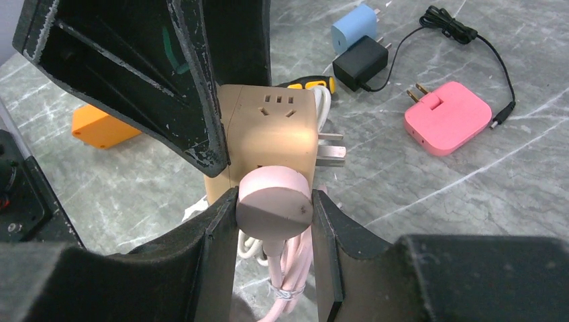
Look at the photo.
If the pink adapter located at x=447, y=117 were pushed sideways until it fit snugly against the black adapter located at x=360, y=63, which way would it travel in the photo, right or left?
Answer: left
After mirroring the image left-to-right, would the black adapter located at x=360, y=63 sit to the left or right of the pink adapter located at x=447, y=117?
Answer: right
